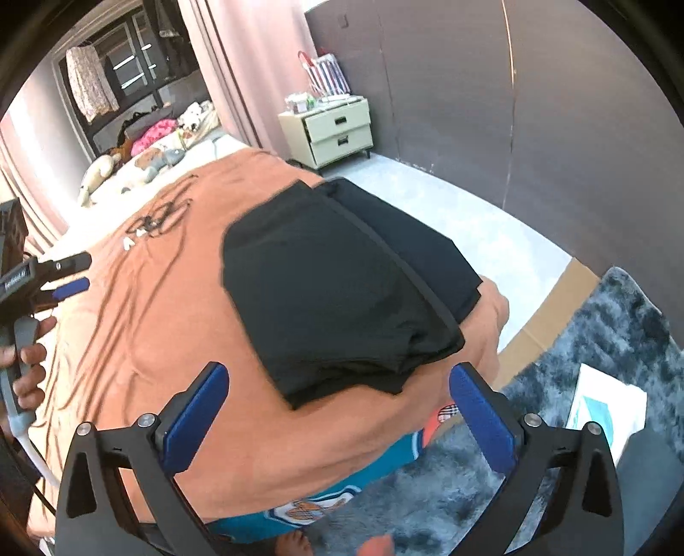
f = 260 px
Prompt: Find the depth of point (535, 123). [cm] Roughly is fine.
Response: 75 centimetres

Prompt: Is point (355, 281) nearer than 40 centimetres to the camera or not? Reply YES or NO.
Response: YES

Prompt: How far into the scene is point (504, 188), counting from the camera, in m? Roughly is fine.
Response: 1.12 metres

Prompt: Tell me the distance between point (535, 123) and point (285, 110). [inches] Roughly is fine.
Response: 60 inches

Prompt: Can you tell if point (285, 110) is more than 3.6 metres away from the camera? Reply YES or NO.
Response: NO

